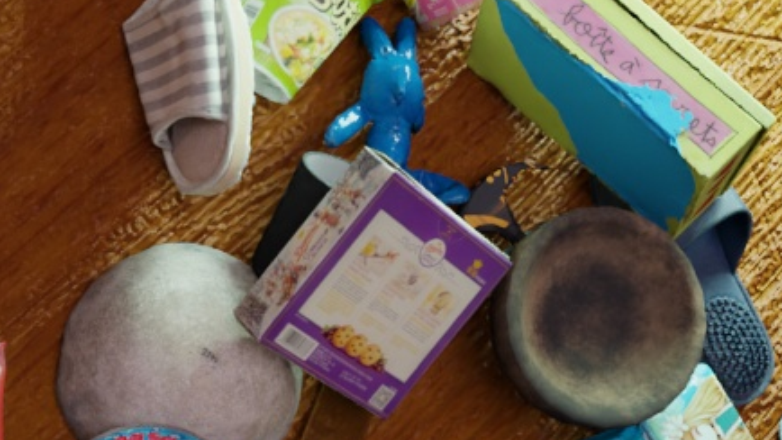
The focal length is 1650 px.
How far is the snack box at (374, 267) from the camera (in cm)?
113.3
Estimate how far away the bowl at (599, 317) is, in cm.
121.6
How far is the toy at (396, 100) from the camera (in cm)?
122.8
